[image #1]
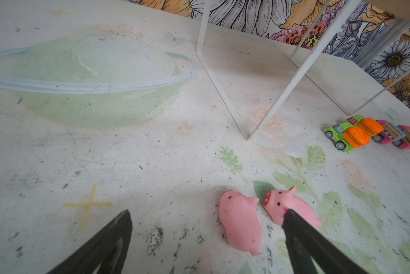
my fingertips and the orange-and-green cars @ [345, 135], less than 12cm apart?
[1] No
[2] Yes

1

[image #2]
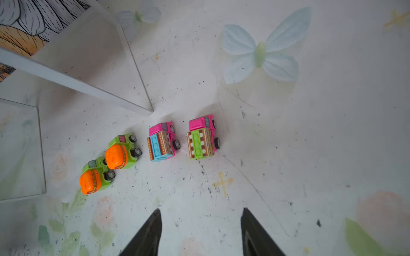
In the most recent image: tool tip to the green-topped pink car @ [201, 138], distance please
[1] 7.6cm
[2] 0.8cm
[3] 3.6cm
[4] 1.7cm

1

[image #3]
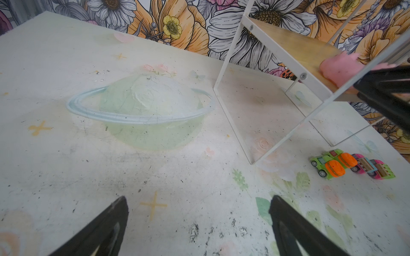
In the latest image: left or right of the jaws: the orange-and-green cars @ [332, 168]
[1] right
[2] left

1

